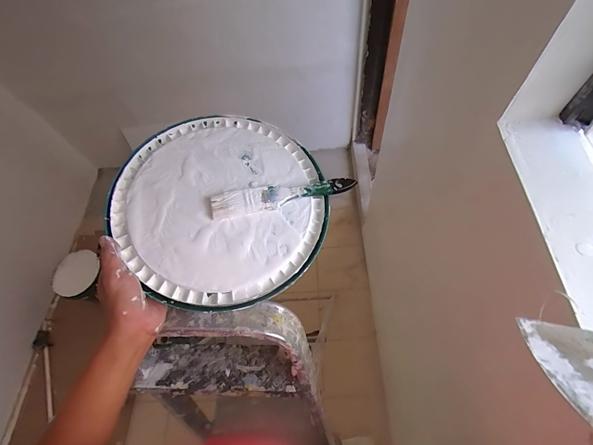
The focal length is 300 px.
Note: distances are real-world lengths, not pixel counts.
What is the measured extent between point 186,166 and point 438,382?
70.46 inches

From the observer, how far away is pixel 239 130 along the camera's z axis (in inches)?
18.80

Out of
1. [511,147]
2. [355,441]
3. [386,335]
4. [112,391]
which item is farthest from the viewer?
[386,335]

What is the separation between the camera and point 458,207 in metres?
1.509

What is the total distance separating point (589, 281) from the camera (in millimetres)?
325

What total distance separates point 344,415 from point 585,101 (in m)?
1.809

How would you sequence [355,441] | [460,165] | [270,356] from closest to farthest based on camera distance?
[270,356], [460,165], [355,441]

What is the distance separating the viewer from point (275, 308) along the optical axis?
16.24 inches

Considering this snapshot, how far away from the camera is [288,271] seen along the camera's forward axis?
0.391m

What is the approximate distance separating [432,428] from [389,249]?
0.974 m

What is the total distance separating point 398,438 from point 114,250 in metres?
1.889

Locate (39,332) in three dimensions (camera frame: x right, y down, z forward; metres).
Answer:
(-1.851, 0.790, 2.135)

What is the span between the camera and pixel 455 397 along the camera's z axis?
1544 millimetres

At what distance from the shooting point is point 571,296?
31.9 centimetres

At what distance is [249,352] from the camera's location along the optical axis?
0.526 m

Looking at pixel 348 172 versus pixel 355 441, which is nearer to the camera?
pixel 355 441

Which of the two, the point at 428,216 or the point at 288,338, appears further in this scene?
the point at 428,216

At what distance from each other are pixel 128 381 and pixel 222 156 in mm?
315

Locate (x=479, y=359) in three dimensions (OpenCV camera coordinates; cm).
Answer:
(93.5, 70.0, 152.0)

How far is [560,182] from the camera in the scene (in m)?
0.377

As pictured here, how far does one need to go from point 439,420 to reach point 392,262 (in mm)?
862

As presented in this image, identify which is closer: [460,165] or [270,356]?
[270,356]

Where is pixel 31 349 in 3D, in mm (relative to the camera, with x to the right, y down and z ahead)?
(-1893, 906, 2119)
